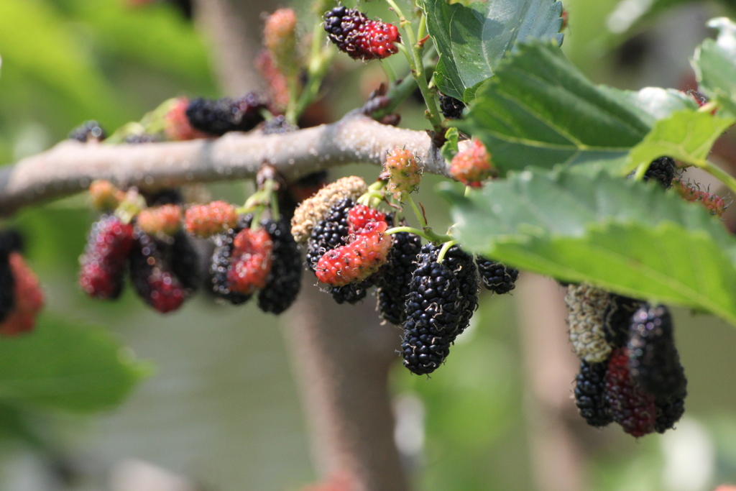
> Determine the physical width of the cluster of mulberries at (395,268). A rough figure will do.
4 centimeters
> How much is the width of the mulberry at (430,313)? A rough figure will do.
1 centimeter
